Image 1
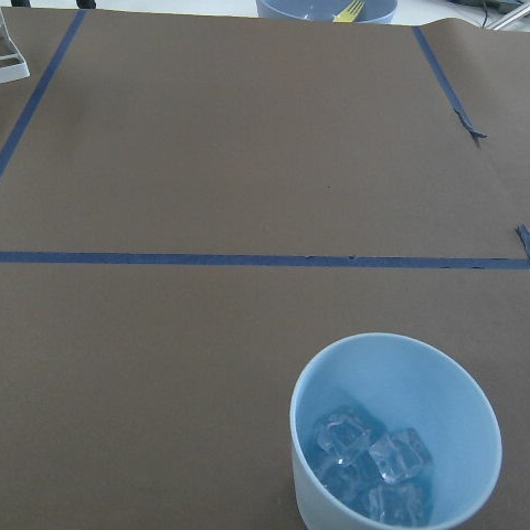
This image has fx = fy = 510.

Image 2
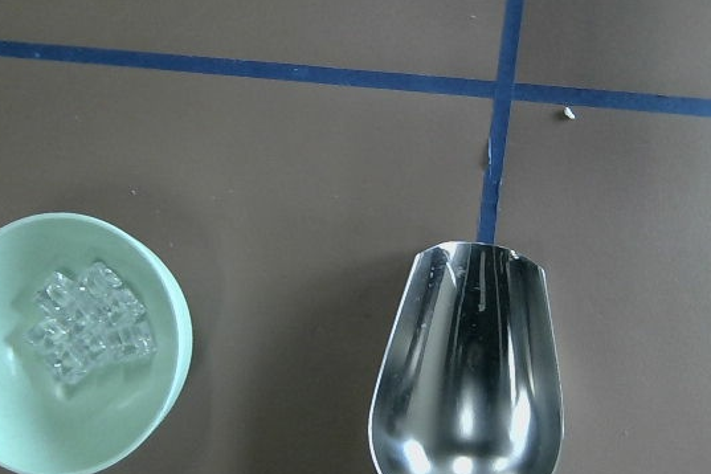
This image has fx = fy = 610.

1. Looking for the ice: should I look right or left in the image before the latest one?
Right.
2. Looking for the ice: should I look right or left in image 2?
Left.
